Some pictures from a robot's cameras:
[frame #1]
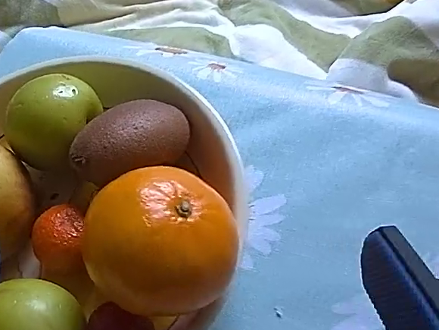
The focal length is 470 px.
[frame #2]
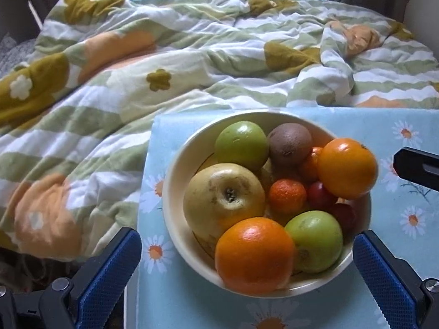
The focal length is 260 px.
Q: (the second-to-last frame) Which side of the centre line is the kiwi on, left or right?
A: left
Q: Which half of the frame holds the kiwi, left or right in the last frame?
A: right
